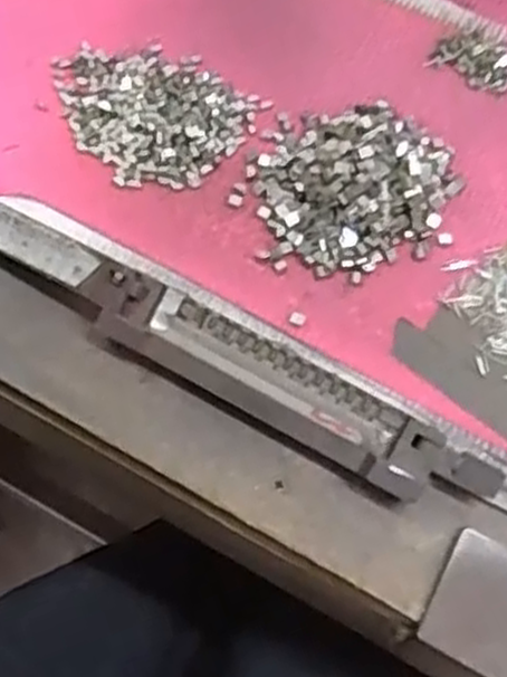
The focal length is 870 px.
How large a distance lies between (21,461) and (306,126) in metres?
0.610

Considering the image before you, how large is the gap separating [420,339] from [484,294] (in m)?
0.038

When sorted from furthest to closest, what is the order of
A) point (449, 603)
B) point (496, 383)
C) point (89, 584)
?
point (89, 584)
point (496, 383)
point (449, 603)

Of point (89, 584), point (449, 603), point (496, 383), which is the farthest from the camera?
point (89, 584)

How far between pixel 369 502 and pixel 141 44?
9.88 inches

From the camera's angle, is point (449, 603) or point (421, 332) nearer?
point (449, 603)

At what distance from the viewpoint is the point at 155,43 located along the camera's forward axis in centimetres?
43.9

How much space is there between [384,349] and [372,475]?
6.1 cm

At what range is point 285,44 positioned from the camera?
1.473 feet

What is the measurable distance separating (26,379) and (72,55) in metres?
0.168

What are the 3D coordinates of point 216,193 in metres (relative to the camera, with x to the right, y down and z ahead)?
(-0.017, -0.067, 0.406)

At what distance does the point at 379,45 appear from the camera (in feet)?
1.489

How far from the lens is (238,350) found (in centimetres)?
36.3

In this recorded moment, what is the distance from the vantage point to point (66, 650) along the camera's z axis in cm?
51.0

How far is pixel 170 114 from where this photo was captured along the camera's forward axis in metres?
0.415

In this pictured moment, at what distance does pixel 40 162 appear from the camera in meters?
0.407

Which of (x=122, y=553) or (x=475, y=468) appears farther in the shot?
(x=122, y=553)

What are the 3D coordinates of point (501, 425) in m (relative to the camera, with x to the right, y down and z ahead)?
(0.105, 0.037, 0.369)

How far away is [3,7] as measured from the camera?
44.1 cm

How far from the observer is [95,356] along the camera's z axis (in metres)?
0.379

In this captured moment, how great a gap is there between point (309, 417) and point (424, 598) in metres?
0.084

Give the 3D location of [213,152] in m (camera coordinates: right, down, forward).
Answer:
(-0.019, -0.087, 0.413)
